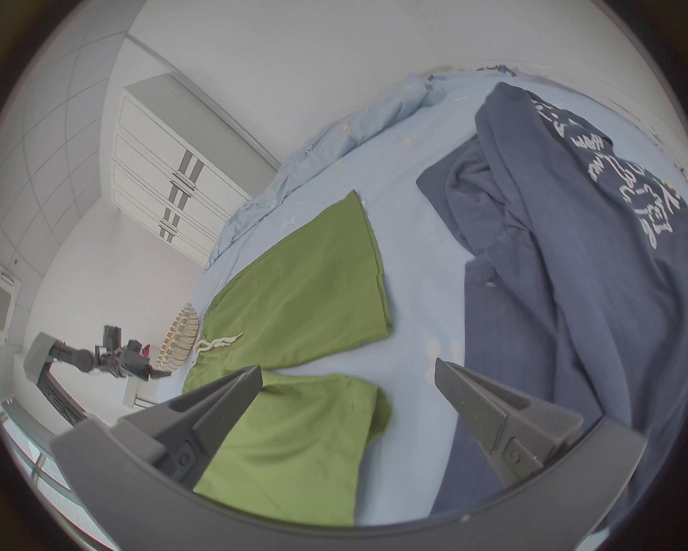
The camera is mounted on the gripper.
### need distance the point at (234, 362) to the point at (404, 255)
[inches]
About 10.1 in.

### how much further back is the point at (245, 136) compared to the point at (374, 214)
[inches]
About 41.0 in.

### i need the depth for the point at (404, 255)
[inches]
About 7.0 in.

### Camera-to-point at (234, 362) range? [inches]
About 8.7 in.

